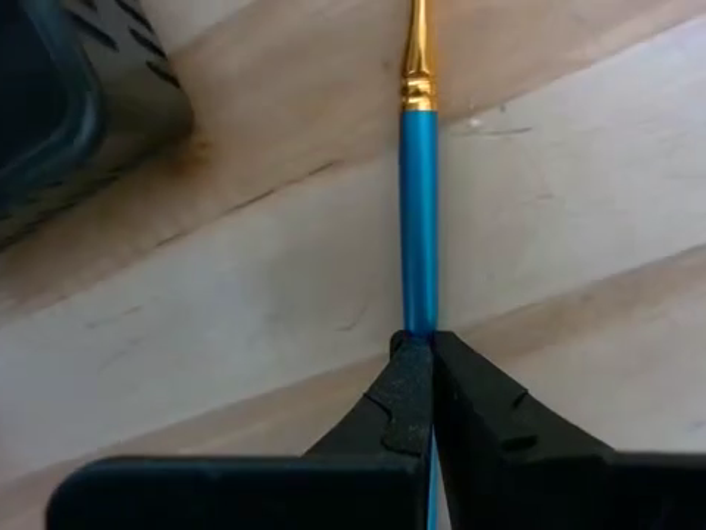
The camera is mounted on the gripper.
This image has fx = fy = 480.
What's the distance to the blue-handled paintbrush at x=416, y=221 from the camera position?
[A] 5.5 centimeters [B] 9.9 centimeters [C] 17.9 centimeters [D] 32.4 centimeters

[B]

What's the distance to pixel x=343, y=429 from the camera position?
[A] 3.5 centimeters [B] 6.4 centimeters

[B]

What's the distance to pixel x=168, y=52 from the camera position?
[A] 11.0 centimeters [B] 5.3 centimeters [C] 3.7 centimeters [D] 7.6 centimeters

[A]

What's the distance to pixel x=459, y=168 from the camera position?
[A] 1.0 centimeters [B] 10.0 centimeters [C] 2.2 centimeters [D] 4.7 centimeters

[B]

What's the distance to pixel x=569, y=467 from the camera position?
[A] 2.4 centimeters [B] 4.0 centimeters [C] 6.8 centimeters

[B]

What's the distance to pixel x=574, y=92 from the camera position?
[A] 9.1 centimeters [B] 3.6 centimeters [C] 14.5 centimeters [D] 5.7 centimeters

[A]

